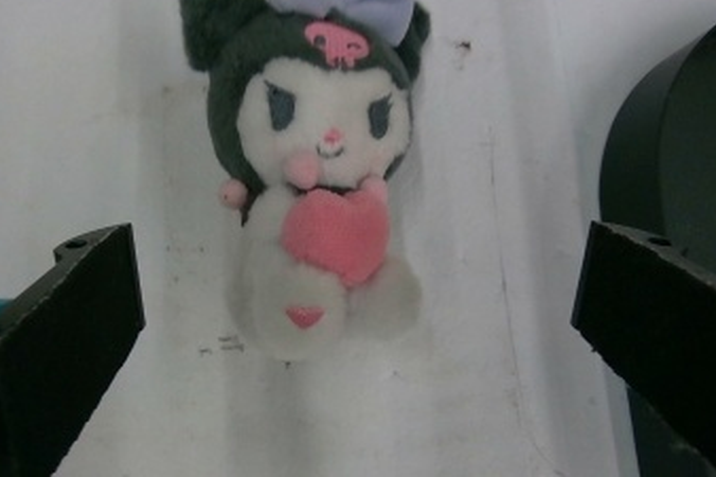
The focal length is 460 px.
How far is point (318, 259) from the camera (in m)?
0.112
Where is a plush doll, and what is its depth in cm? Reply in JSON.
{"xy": [306, 54], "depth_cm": 12.2}
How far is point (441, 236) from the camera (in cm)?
17.0
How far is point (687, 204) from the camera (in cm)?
17.1
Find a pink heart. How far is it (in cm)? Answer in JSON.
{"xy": [335, 225], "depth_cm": 11.4}
